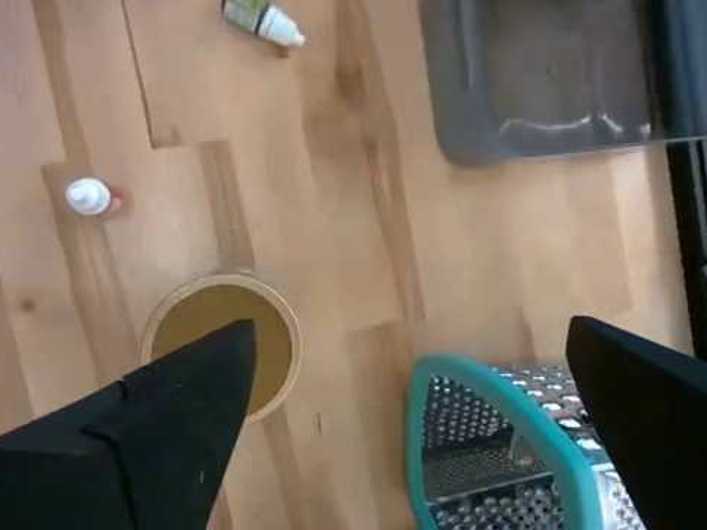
If the teal-framed grater near x=529, y=440 is struck on the side facing toward the brown cup near x=212, y=306, which way does it get knocked from the camera's view, left or right?
Answer:
right
Spin the picture a full turn in its own plane. Which side of the brown cup near x=212, y=306 is the teal-framed grater near x=529, y=440 on then, left or right?
Answer:
right
If a scanner read this picture from top to bottom, which of the brown cup near x=212, y=306 or the teal-framed grater near x=529, y=440 would get scanned last?
Answer:
the teal-framed grater
